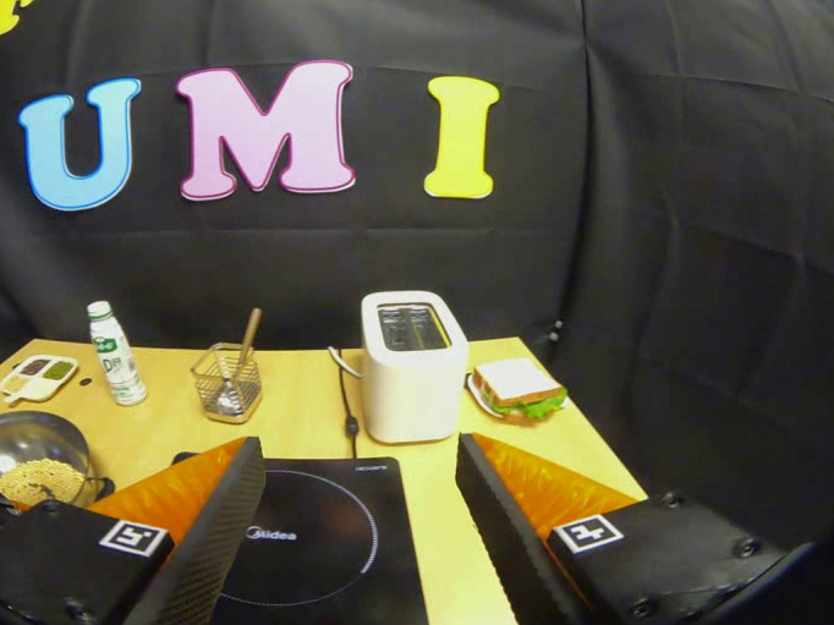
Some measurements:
> To touch the white bottle near x=115, y=355 and then the toaster, should the gripper travel to the left or right?
right
> Is the x-value of the white bottle near x=115, y=355 larger than that of the toaster in the image?
no
